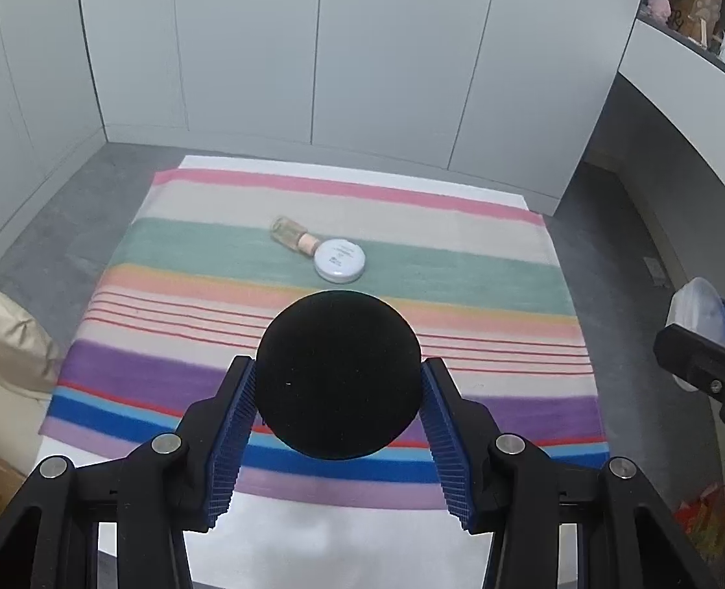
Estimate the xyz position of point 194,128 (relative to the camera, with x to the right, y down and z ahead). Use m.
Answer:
(-0.606, -0.600, 1.266)

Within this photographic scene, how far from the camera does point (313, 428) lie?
112mm

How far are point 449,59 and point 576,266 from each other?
0.779m

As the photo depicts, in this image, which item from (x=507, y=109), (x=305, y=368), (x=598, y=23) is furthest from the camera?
(x=507, y=109)

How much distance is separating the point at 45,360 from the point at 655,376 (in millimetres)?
1406

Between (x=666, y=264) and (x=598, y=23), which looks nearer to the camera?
(x=598, y=23)

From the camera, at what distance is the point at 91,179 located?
1.175 m

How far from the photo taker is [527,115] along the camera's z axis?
1073 millimetres

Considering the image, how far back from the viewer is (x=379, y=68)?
103.8 centimetres

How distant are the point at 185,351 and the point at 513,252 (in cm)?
41.8

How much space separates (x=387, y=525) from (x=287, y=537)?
81mm

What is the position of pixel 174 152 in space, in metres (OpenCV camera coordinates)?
(-0.705, -0.527, 1.309)

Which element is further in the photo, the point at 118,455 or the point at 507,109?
the point at 507,109

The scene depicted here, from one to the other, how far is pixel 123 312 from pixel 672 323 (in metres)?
0.455

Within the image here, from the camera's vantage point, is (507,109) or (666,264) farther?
(666,264)

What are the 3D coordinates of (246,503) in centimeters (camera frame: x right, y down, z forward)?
(-9.1, 17.2, 28.3)

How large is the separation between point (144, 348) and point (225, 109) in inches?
44.04

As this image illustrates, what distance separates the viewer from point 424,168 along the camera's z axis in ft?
4.249

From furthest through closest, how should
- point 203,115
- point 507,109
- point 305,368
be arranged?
point 203,115 > point 507,109 > point 305,368

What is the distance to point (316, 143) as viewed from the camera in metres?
1.273

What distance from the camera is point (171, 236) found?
44.6 centimetres

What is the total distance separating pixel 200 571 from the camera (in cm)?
23.9

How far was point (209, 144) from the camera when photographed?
1317mm
